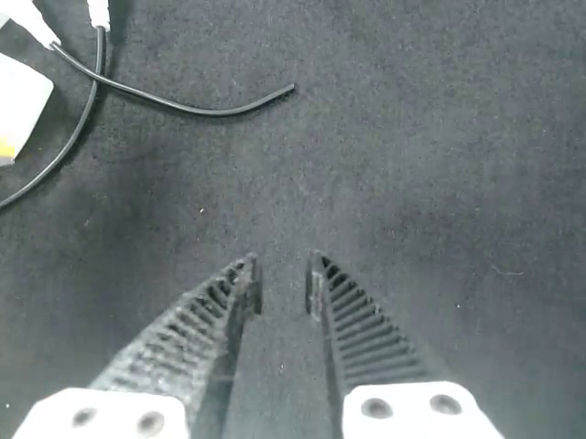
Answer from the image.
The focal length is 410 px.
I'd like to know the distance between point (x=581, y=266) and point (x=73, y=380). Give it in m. The 3D distance between point (x=581, y=266) and point (x=73, y=380) comes to 0.242 m.
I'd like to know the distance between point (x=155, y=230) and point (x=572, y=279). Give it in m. The 3D distance between point (x=155, y=230) and point (x=572, y=279) comes to 0.195 m.
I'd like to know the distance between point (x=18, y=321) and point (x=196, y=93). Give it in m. The 3D distance between point (x=18, y=321) and point (x=196, y=93) comes to 0.142 m.
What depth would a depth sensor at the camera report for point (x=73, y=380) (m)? Along the camera's viewing axis, point (x=73, y=380) is 0.199 m out.
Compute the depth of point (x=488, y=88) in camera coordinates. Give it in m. The camera sees point (x=488, y=88) at a depth of 0.199 m.
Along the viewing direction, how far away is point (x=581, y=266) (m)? The estimated depth of point (x=581, y=266) from the camera is 0.188 m.
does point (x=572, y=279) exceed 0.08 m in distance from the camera yep
